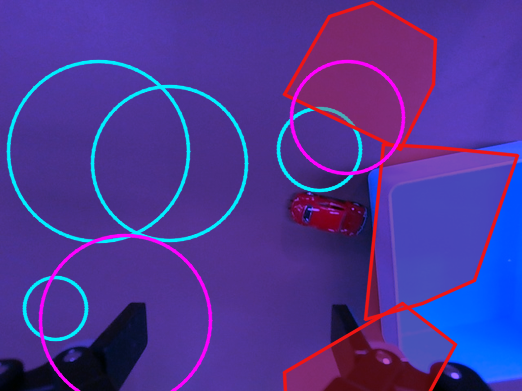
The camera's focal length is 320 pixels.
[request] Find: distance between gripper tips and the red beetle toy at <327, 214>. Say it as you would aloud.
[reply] Twenty-nine centimetres
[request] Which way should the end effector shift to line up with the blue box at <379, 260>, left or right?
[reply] Right
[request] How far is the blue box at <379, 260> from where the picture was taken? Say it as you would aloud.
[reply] Forty-five centimetres
